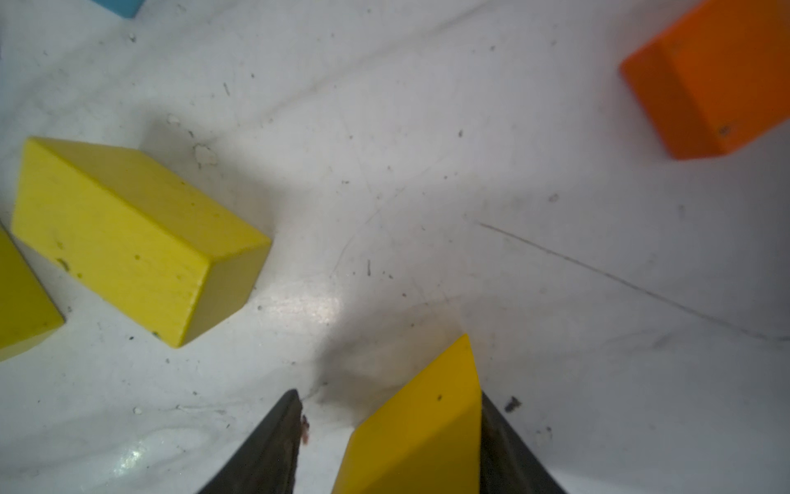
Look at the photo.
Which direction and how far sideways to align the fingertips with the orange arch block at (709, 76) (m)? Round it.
0.07 metres right
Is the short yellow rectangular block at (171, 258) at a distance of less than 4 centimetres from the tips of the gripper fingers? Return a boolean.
False
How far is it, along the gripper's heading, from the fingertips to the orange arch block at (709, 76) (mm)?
5 millimetres
